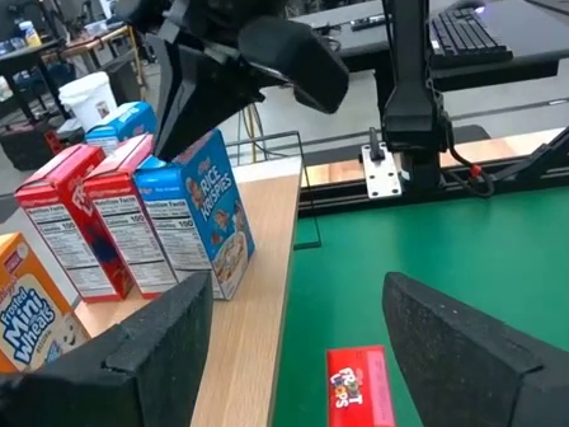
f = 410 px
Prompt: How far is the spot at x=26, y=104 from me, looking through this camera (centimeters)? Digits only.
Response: 353.0

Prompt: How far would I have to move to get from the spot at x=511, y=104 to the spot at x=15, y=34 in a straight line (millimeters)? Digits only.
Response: 4026

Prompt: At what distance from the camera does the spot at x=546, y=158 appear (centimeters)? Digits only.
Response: 58.2

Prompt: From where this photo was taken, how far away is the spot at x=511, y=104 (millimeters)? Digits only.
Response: 2842

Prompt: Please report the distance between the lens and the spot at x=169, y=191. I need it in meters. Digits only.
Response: 0.278

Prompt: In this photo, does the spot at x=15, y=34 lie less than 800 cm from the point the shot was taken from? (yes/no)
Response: Yes

